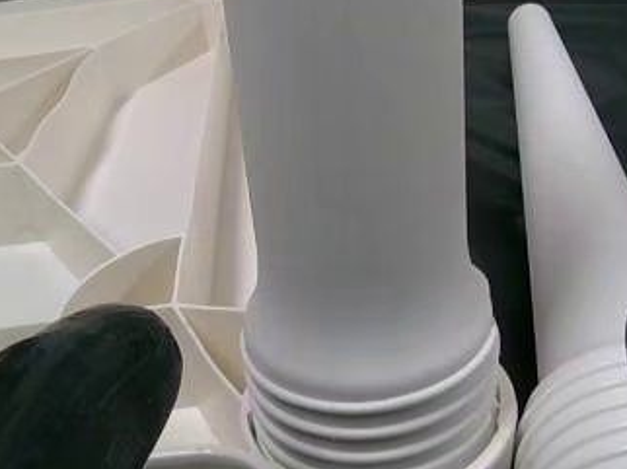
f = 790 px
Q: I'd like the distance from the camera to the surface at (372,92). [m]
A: 0.102
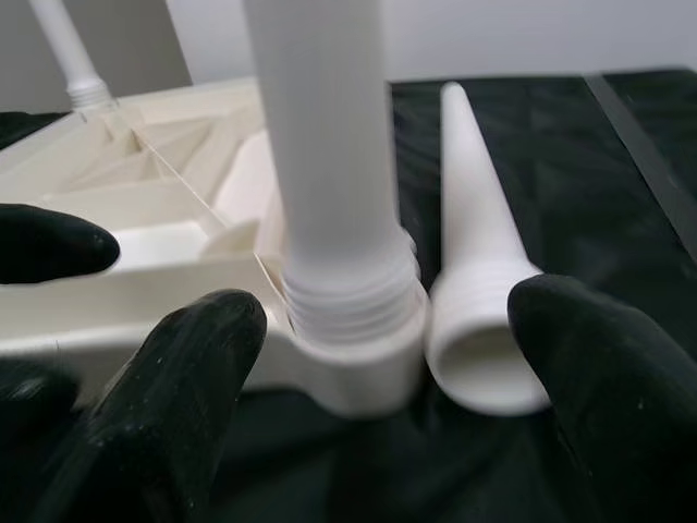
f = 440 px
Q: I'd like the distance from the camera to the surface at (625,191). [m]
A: 0.278
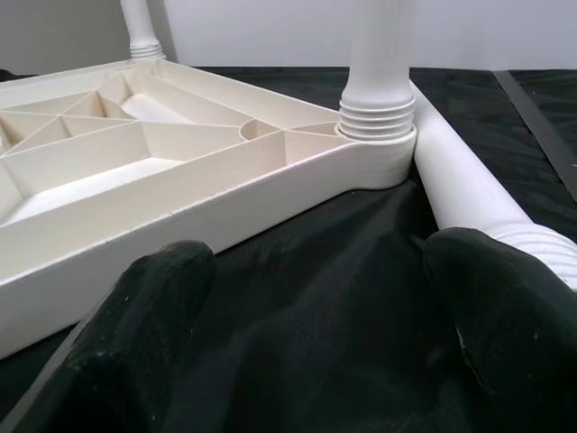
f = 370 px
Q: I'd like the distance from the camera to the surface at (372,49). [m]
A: 0.202
